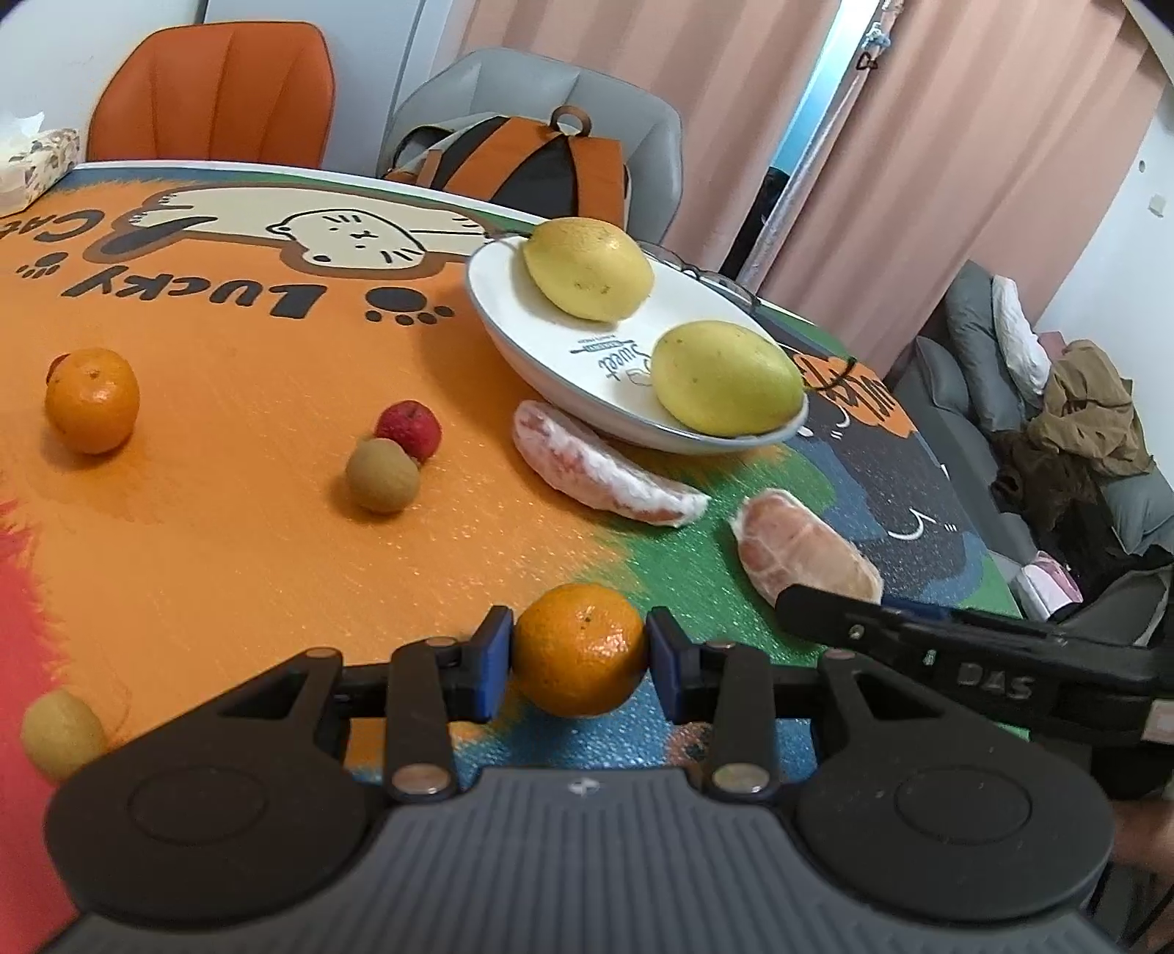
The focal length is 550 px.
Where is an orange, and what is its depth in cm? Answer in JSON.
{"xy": [578, 650], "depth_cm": 12.7}
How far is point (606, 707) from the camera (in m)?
0.130
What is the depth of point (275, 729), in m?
0.064
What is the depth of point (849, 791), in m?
0.053
